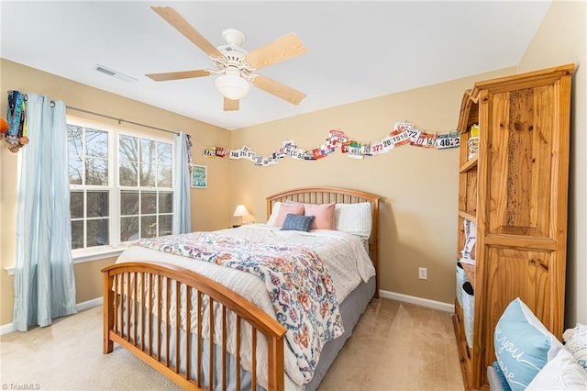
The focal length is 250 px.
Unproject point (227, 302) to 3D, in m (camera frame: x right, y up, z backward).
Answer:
(-0.32, -0.52, -1.20)

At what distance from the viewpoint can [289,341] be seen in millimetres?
1205

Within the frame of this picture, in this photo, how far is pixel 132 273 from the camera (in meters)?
1.77

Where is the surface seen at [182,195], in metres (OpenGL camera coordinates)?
(-1.58, -0.01, -3.55)

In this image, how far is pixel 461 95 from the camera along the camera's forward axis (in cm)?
254

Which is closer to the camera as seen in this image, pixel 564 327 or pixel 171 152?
pixel 564 327

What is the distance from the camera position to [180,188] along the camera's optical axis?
138 inches

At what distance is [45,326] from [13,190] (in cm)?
128

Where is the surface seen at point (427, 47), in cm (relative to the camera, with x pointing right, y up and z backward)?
(109, 120, -202)

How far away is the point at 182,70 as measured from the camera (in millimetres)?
2396

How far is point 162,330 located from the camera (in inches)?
64.8

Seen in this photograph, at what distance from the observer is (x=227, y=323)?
1.29 meters

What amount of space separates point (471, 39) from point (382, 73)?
2.42 feet

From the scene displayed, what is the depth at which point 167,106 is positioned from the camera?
11.0 ft

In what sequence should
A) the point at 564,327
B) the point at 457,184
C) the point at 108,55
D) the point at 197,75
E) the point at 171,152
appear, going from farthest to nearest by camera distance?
1. the point at 171,152
2. the point at 457,184
3. the point at 108,55
4. the point at 197,75
5. the point at 564,327

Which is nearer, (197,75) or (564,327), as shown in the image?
(564,327)

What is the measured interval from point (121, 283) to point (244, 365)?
1207 millimetres

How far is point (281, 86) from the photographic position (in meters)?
1.87

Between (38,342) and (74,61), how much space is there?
2439 mm

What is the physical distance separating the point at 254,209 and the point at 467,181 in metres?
2.97

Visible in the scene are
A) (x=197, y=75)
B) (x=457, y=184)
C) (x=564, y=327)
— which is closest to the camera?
(x=564, y=327)

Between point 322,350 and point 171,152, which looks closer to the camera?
point 322,350

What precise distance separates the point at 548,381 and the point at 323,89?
2.76 meters
